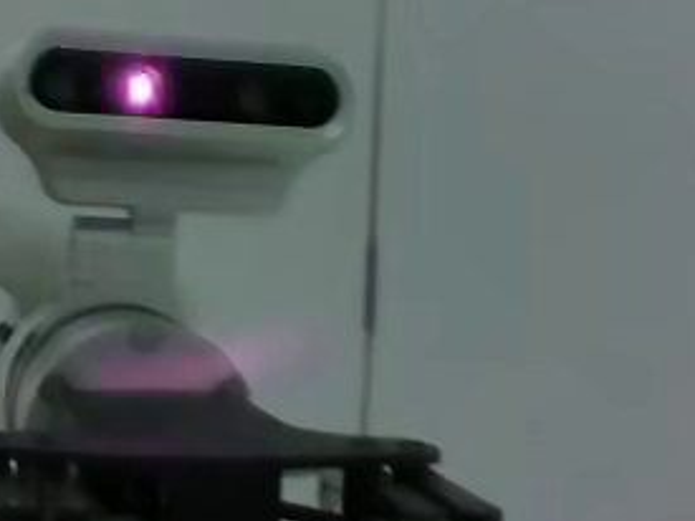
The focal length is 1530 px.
Estimate the distance from the camera to the spot at (476, 390). Use meters. Use a full sentence. -> The camera is separated from the spot at (476, 390) by 0.726 metres.
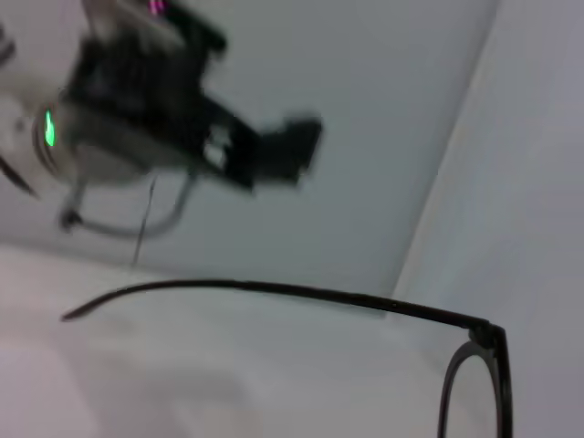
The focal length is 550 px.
Estimate the distance from the camera to the spot at (150, 201). Use meters. Use a full sentence. -> The camera is separated from the spot at (150, 201) by 0.678 metres.
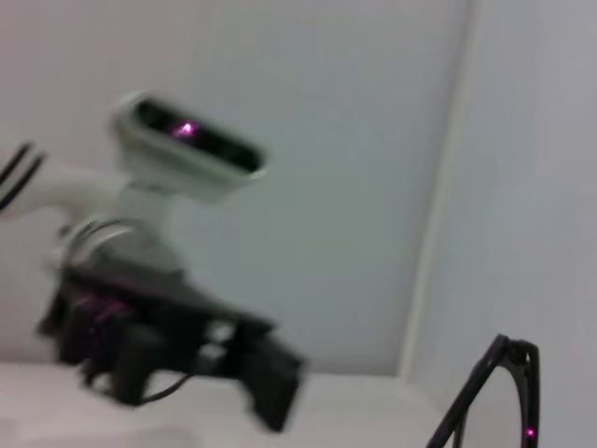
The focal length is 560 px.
Estimate the distance from the camera to the spot at (432, 38). Use meters. Use a full sentence. -> The camera is separated from the spot at (432, 38) by 0.714 metres.
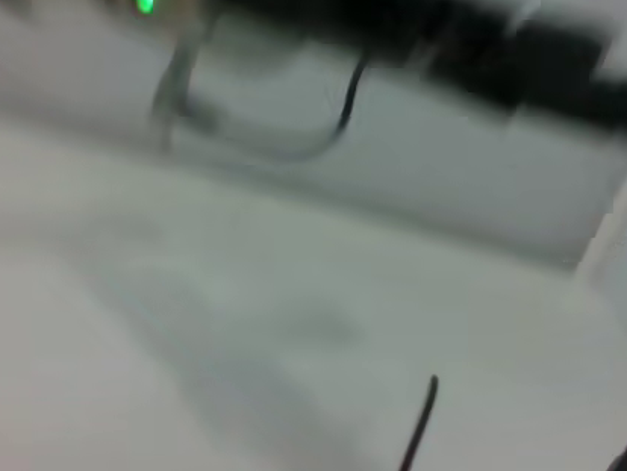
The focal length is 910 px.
Estimate the distance from the camera to the spot at (447, 303). Use meters. Use a full sentence. -> The camera is separated from the spot at (447, 303) by 0.585 metres.
